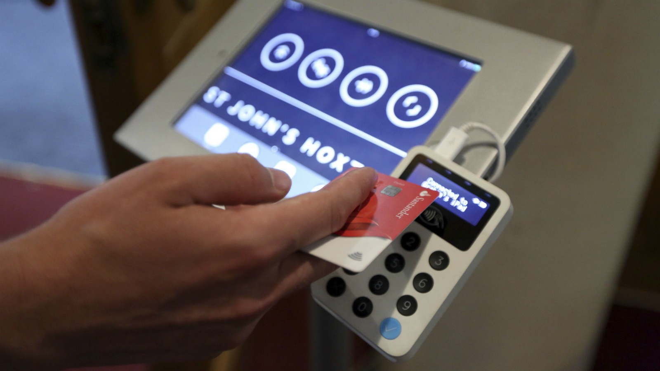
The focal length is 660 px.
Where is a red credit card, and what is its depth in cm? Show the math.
Location: (373, 223)
Endpoints: (327, 260), (421, 186)
Apparent size = sqrt((421 - 327)^2 + (260 - 186)^2) = 120 px
True size: about 5.7 cm
Depth = focal length * true size / apparent size = 660 * 5.7 / 120 = 31.4 cm
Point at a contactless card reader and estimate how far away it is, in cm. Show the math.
Location: (420, 259)
Endpoints: (361, 336), (480, 178)
Apparent size = sqrt((480 - 361)^2 + (336 - 178)^2) = 198 px
True size: about 10.3 cm
Depth = focal length * true size / apparent size = 660 * 10.3 / 198 = 34.3 cm
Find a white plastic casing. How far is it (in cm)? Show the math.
Location: (412, 268)
Endpoints: (359, 334), (493, 185)
Apparent size = sqrt((493 - 359)^2 + (334 - 185)^2) = 200 px
True size: about 10.3 cm
Depth = focal length * true size / apparent size = 660 * 10.3 / 200 = 34.0 cm
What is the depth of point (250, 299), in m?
0.296
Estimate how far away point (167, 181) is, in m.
0.287
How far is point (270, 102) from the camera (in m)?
0.458
